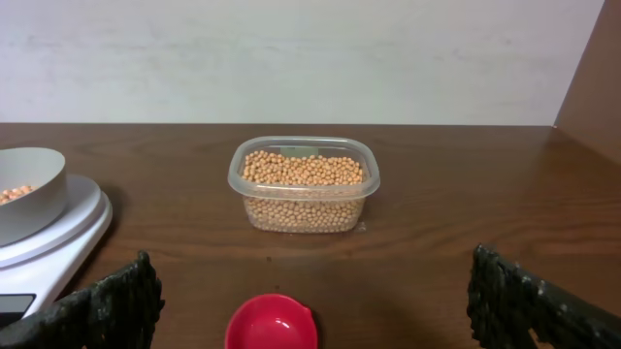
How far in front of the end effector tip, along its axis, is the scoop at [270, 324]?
9.7 cm more.
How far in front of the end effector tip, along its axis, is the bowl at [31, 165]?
22.6 cm more.
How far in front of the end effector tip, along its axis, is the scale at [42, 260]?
14.9 cm more.
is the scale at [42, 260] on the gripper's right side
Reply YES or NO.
NO
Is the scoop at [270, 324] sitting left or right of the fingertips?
Hmm, left.
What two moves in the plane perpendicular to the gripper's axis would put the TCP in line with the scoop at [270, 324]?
The in-plane displacement from the gripper axis to the scoop at [270, 324] amounts to 2.9 cm to the left and 13.2 cm down.
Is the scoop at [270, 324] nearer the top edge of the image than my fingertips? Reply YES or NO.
NO.
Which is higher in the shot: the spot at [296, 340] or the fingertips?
The fingertips are higher in the shot.
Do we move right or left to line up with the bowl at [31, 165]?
Hmm, left.
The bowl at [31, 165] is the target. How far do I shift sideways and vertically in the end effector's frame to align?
The in-plane displacement from the gripper axis to the bowl at [31, 165] amounts to 29.1 cm to the left and 5.7 cm down.
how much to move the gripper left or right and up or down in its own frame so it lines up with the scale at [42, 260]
It's 23.9 cm to the left and 11.7 cm down.
